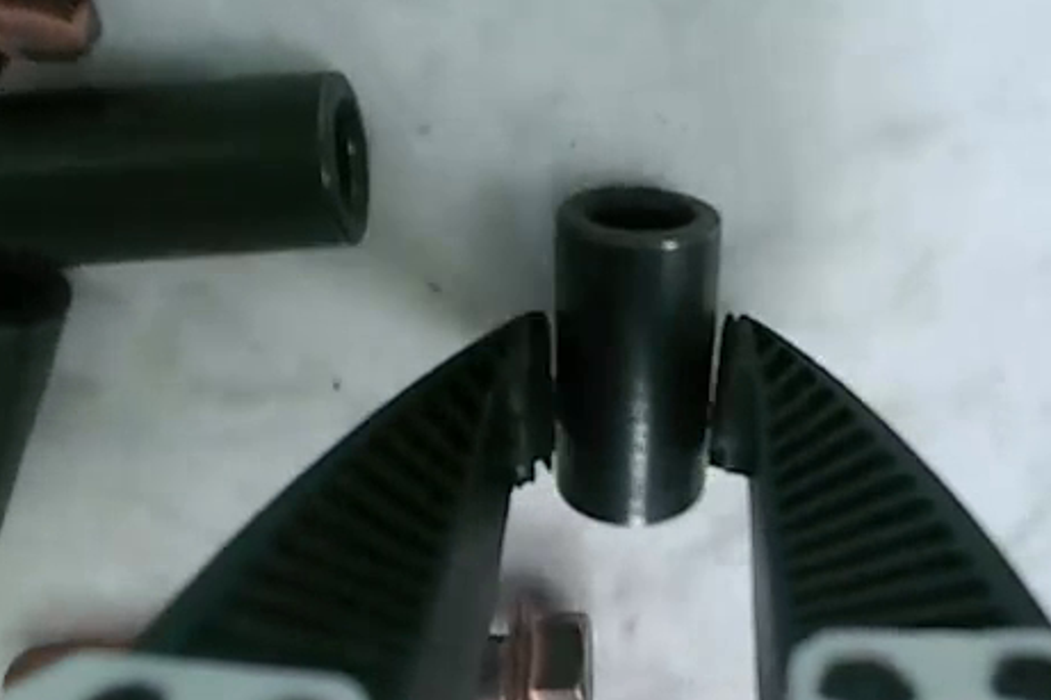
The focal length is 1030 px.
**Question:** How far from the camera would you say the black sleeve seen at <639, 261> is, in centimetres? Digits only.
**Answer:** 11.6

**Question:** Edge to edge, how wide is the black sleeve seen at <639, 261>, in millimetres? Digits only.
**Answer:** 19

